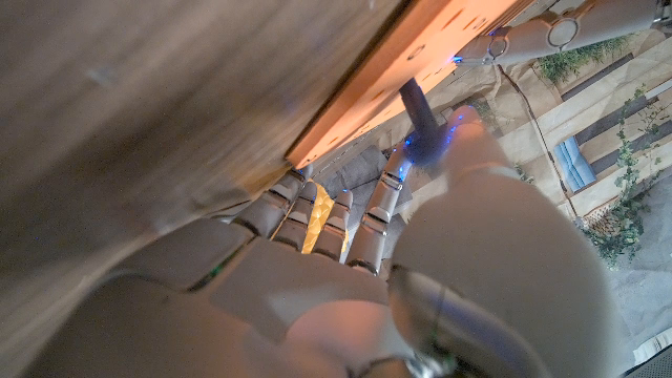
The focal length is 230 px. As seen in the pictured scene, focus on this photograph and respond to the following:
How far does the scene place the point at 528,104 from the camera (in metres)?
0.566

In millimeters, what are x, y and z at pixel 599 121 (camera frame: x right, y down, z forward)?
(635, -172, 572)

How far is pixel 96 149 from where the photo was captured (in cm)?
4.7

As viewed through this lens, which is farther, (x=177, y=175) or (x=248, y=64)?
(x=177, y=175)

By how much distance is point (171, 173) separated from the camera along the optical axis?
76 mm

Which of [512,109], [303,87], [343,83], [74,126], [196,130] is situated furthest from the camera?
[512,109]

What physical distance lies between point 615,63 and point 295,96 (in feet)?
2.887

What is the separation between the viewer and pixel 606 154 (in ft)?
1.883

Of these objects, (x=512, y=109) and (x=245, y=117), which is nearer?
(x=245, y=117)

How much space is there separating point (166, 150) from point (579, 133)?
32.46 inches

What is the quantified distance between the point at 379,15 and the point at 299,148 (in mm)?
77

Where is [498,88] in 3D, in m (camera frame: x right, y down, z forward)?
(0.389, -0.247, 0.574)

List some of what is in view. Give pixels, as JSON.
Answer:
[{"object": "dark peg toy", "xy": [417, 107]}]

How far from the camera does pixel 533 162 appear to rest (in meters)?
0.578

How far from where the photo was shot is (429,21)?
0.079 metres

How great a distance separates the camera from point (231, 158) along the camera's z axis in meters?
0.096

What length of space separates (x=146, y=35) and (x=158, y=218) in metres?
0.087

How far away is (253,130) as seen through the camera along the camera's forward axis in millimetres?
88
